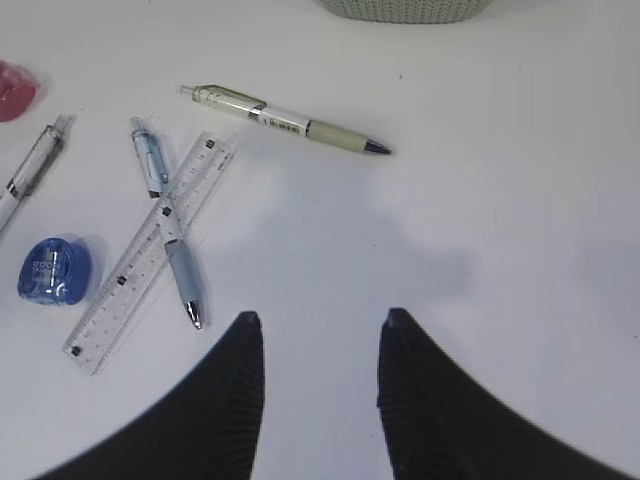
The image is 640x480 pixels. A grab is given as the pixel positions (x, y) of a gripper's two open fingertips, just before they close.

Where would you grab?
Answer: [[41, 323], [79, 226]]

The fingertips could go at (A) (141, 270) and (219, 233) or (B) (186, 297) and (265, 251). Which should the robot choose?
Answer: A

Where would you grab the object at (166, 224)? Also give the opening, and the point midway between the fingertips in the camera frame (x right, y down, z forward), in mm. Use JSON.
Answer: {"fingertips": [[124, 232], [218, 200]], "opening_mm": 63, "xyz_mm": [-95, -3, 312]}

